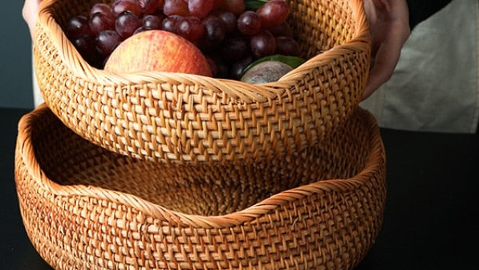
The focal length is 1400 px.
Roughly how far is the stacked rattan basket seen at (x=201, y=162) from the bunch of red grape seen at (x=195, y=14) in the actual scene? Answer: 16.0 centimeters or so.
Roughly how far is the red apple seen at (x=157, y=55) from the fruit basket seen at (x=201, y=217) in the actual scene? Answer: 13.7 centimeters or so.
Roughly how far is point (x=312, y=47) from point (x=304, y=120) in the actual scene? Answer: 21.6 centimeters or so.
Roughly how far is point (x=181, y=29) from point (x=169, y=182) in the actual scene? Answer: 16.1 centimeters or so.
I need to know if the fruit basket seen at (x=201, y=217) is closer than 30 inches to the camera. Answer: no
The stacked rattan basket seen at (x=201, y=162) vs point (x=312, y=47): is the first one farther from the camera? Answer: no
